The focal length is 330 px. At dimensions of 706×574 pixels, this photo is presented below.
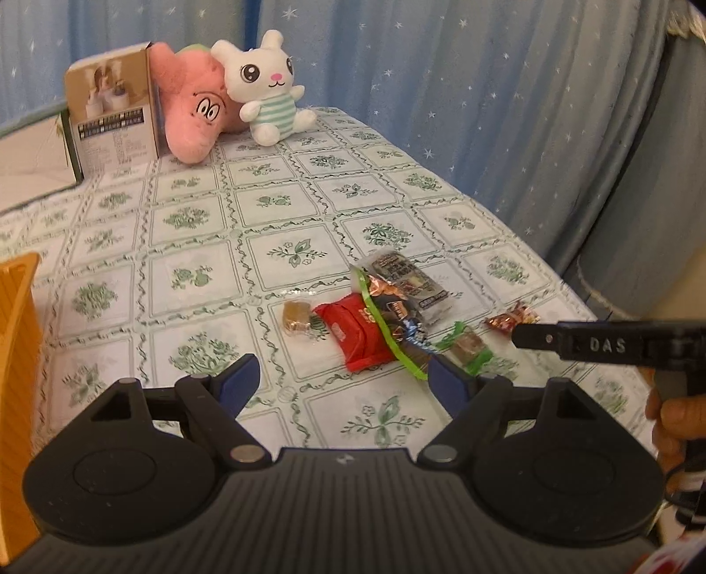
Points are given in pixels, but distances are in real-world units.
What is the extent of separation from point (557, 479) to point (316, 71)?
747 millimetres

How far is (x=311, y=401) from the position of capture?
0.210m

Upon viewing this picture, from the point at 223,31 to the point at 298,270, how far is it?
54.6cm

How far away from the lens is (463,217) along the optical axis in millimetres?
393

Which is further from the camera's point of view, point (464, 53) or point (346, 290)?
point (464, 53)

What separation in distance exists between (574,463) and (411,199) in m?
0.381

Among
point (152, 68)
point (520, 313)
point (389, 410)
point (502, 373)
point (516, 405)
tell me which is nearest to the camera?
point (516, 405)

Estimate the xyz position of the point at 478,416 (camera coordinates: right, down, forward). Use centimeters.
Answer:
(3.4, 3.4, 7.3)

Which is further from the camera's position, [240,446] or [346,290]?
[346,290]

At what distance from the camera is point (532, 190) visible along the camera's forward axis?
3.157 feet

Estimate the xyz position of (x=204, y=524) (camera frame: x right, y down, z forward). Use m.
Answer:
(-0.023, 0.040, 0.039)

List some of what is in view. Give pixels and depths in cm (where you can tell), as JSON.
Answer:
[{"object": "green-wrapped sweet", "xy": [470, 347], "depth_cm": 23.6}, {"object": "pink plush", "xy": [194, 108], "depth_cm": 40.9}, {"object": "brown-red candy", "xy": [512, 319]}, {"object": "small toffee", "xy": [295, 316], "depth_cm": 24.7}, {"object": "grey packet", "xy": [407, 281], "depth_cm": 27.1}, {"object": "white rabbit plush", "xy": [264, 86], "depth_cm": 41.3}]

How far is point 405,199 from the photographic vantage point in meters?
0.398

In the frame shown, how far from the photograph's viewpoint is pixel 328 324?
24.3 cm

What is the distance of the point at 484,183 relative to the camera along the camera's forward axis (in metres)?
0.994

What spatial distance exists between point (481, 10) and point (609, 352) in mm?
817

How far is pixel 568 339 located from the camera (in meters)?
0.159

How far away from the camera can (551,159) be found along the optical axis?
0.867 meters
